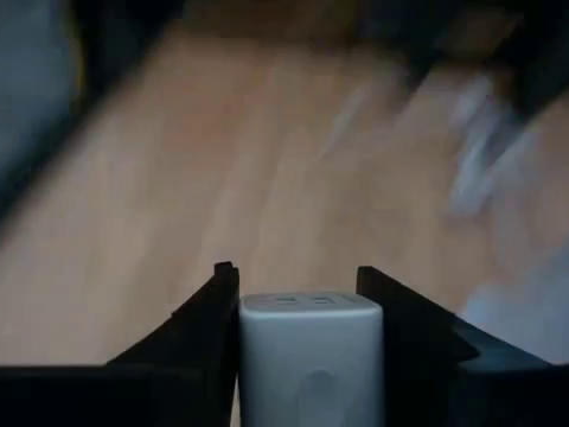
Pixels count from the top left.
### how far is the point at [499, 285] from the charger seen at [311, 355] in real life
318 mm.

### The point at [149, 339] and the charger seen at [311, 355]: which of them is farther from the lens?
The charger seen at [311, 355].

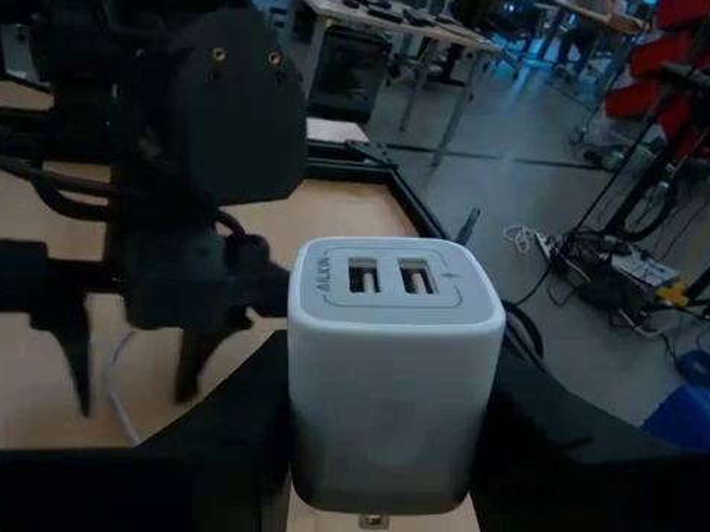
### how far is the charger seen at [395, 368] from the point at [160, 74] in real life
168 mm.

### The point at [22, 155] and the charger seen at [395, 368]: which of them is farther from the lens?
The point at [22, 155].

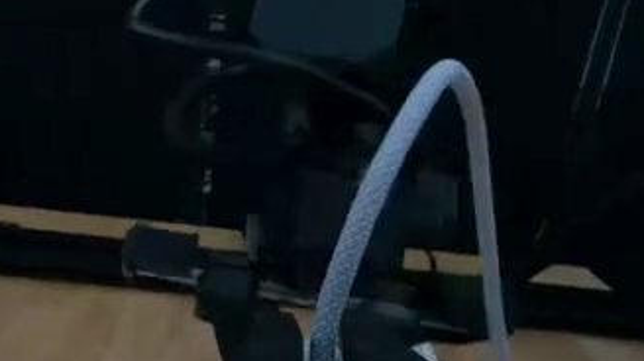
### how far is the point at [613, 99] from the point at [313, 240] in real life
1308 mm.

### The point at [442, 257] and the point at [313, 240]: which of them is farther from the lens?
The point at [442, 257].

